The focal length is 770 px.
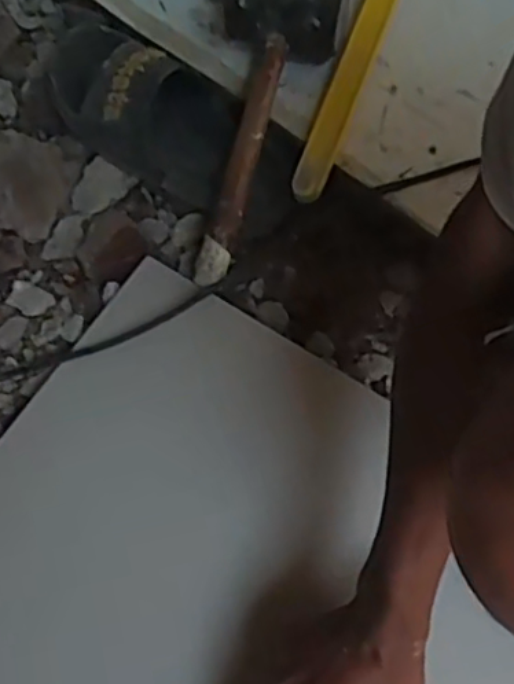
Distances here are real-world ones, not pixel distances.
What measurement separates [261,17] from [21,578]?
541 mm

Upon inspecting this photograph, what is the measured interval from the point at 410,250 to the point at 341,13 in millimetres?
222

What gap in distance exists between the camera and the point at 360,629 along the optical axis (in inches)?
18.30

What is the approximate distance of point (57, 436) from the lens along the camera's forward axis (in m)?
0.67

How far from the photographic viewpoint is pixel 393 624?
1.462ft

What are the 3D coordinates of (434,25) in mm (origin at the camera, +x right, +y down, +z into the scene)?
(170, -304, 753)

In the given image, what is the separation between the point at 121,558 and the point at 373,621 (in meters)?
0.32

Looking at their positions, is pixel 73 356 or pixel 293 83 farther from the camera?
pixel 293 83

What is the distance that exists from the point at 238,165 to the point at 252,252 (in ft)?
0.27

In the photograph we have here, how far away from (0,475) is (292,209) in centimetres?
35.9

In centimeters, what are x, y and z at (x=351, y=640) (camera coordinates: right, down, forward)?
(5.6, 18.0, 46.4)

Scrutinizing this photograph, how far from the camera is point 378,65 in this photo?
73.0cm

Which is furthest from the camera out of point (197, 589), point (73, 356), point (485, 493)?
point (197, 589)

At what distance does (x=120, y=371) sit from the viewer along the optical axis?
668mm

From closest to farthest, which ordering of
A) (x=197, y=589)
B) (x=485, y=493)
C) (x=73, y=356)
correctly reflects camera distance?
(x=485, y=493)
(x=73, y=356)
(x=197, y=589)

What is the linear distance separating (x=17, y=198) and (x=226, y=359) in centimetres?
25.4

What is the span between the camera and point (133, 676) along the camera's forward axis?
2.276ft

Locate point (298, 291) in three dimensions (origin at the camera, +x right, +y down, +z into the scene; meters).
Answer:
(0.039, -0.047, 0.729)

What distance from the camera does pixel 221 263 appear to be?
66.8cm

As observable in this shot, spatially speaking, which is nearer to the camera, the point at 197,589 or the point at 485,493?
the point at 485,493

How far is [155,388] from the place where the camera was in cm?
68.5

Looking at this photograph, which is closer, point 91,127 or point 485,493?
point 485,493

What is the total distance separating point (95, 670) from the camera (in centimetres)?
68.7
